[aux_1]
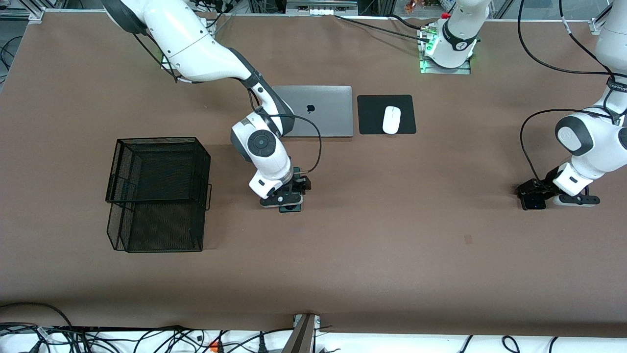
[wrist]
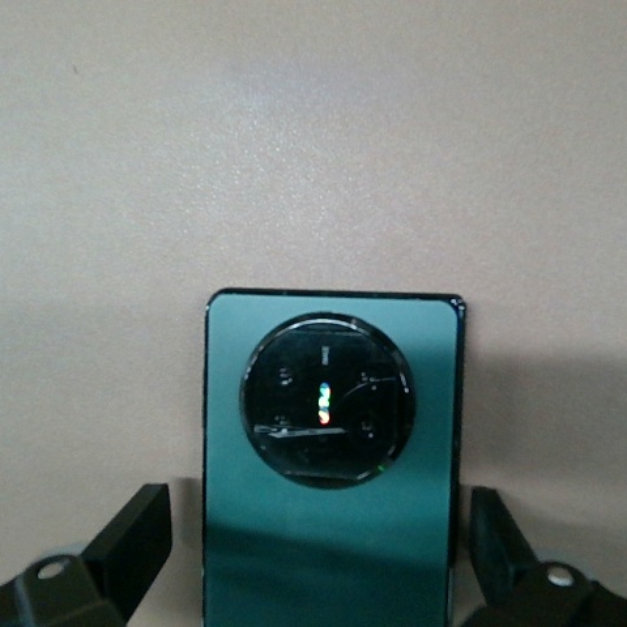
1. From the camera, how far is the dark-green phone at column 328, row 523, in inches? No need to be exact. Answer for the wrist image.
6
